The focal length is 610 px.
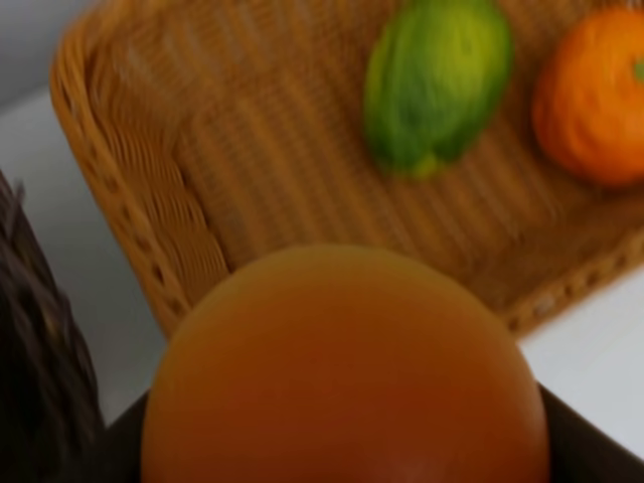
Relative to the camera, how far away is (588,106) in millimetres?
260

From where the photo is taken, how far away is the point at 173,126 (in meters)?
0.296

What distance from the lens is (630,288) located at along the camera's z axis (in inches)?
11.49

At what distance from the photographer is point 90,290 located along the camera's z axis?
0.926 ft

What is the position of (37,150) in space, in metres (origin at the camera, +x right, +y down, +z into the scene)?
(-0.135, -0.041, 0.295)

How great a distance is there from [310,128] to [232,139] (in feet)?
0.126

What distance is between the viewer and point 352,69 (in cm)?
30.9

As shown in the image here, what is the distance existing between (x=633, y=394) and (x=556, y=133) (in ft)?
0.405

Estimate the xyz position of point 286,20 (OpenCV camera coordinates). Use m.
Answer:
(-0.017, -0.104, 0.297)

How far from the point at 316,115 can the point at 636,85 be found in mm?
141

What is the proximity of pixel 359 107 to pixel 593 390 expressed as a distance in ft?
0.564

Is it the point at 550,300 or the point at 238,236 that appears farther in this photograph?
the point at 238,236

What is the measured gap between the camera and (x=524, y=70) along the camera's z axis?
12.30 inches

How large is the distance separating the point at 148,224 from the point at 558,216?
0.624ft

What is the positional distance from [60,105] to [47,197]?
65mm

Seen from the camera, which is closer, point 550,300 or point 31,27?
point 550,300

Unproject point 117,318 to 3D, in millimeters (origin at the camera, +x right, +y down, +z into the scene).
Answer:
(-93, 37, 280)

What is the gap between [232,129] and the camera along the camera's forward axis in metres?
0.300

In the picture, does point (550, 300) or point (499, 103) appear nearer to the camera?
point (550, 300)

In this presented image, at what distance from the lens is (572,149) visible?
0.274 metres

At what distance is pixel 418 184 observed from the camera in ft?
0.976
